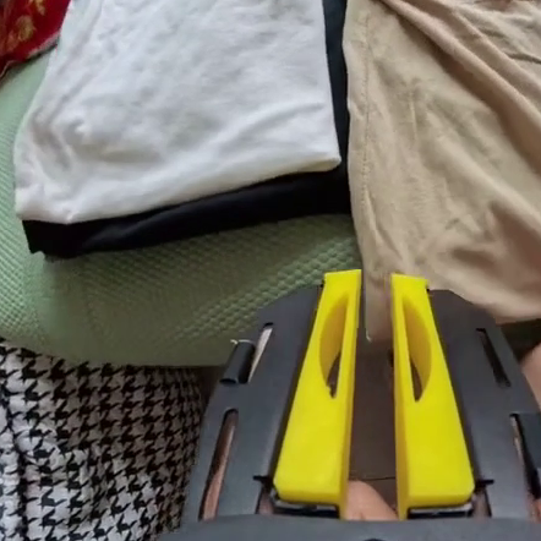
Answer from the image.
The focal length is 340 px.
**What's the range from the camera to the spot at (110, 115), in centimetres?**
28

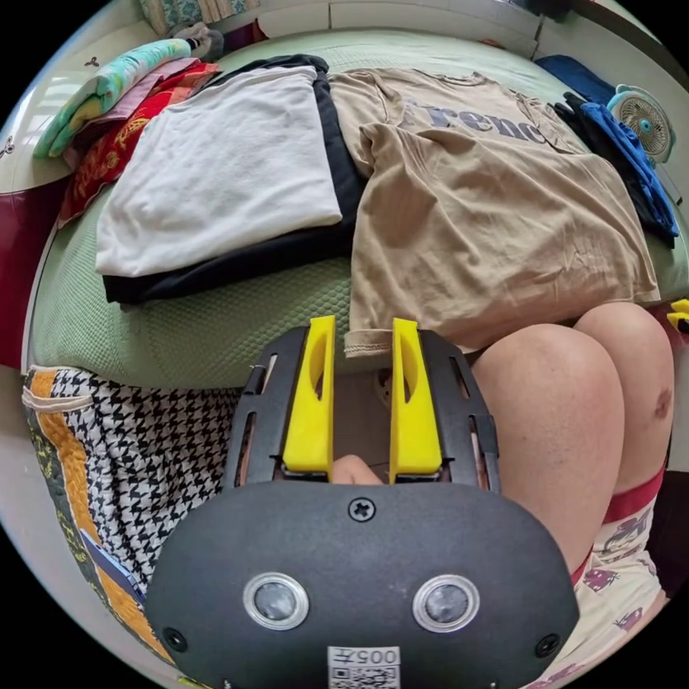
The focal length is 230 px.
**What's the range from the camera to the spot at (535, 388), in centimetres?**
16

